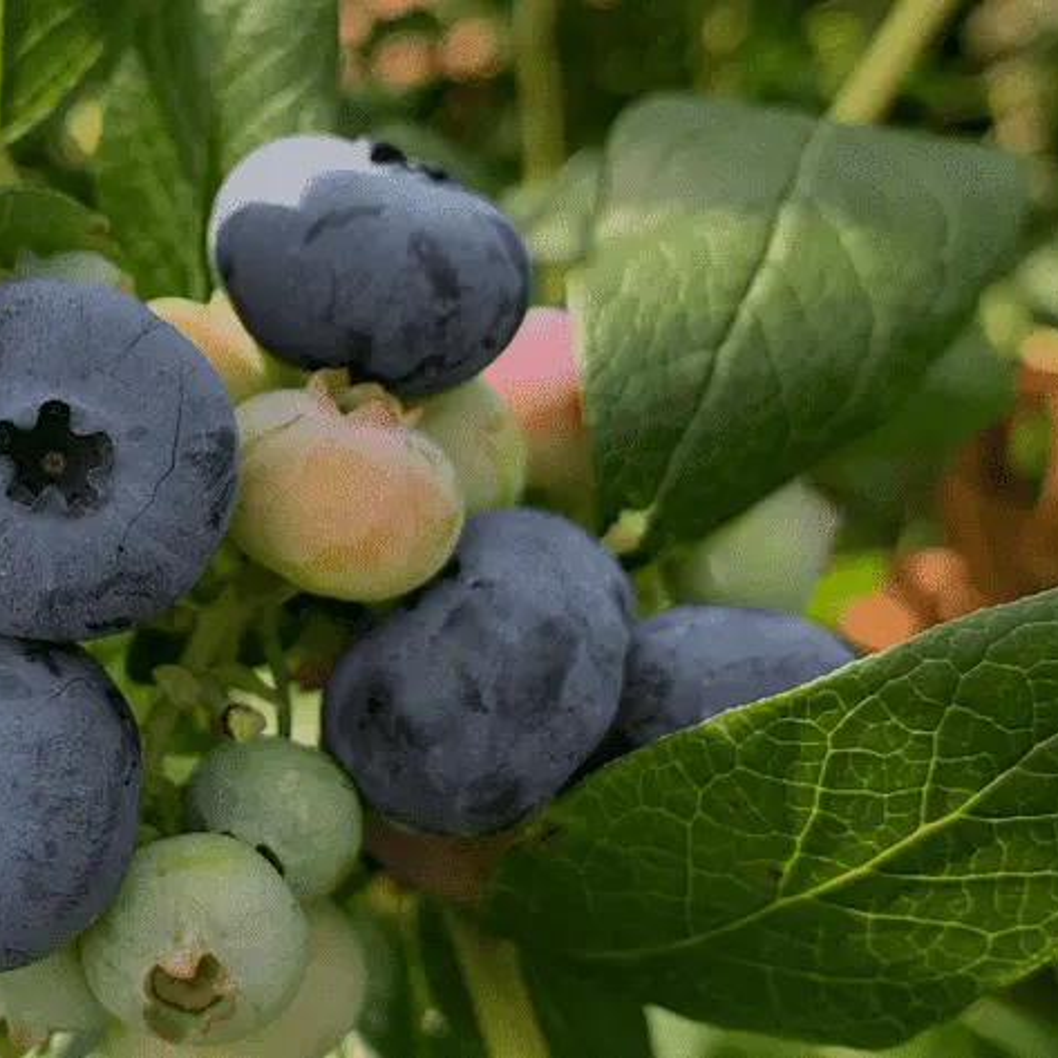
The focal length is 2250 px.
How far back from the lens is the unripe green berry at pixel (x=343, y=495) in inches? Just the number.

4.2

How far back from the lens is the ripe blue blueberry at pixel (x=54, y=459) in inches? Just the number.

4.0

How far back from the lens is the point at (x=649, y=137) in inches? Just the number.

5.7

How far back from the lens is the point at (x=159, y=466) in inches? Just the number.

3.9

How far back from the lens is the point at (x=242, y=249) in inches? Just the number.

4.5

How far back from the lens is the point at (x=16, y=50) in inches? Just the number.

5.0

